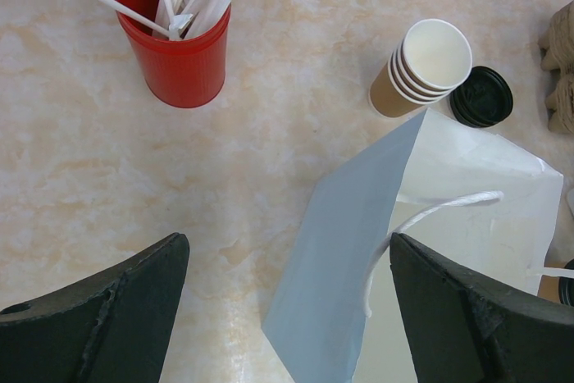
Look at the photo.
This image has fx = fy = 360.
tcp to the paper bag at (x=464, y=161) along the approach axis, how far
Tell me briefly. About 102 millimetres along the axis.
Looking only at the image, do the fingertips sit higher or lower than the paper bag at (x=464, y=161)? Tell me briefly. In the image, the fingertips appear lower than the paper bag at (x=464, y=161).
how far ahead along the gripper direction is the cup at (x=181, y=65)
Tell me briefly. About 255 millimetres, forward only.
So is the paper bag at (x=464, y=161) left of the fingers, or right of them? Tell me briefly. Right, as far as I can tell.
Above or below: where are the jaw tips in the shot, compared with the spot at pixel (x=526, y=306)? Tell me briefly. The jaw tips appear above the spot at pixel (x=526, y=306) in the shot.
